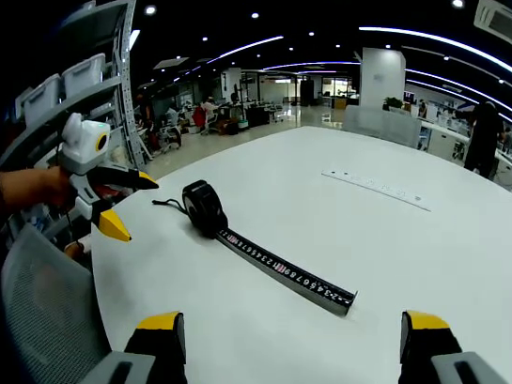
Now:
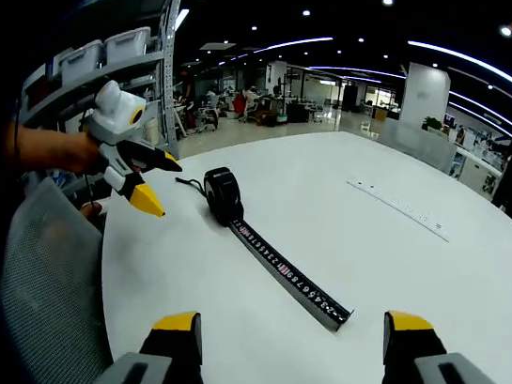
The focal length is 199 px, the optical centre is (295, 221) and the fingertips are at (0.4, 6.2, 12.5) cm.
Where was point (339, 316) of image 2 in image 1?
[345, 300]
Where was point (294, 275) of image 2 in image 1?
[292, 271]
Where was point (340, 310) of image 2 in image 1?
[344, 294]
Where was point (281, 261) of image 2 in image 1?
[276, 260]
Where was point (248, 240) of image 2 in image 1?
[238, 247]
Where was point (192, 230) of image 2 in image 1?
[178, 248]
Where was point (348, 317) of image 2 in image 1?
[353, 299]
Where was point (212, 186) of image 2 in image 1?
[193, 201]
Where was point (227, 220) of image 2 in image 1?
[213, 232]
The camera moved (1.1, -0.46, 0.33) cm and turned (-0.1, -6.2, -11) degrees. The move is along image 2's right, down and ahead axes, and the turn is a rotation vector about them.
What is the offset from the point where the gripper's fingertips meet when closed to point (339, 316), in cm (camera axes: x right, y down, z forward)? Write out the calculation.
Match in image 1: (345, 300)
Lens distortion: too large to triangulate
Depth by eye ≈ 19.7 cm
Right of the camera ≈ 4.9 cm
Down from the camera ≈ 10.5 cm
Offset = (right, down, depth) − fingertips = (4.9, 10.5, 19.7) − (0.4, 6.2, 12.5) = (4.5, 4.3, 7.2) cm
Would closing now pinch that exact spot? no
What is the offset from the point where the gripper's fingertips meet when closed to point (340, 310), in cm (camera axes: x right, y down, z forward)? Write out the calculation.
Match in image 1: (344, 294)
Lens distortion: too large to triangulate
Depth by eye ≈ 20.4 cm
Right of the camera ≈ 5.1 cm
Down from the camera ≈ 10.0 cm
Offset = (right, down, depth) − fingertips = (5.1, 10.0, 20.4) − (0.4, 6.2, 12.5) = (4.7, 3.8, 7.9) cm
Would closing now pinch that exact spot? no
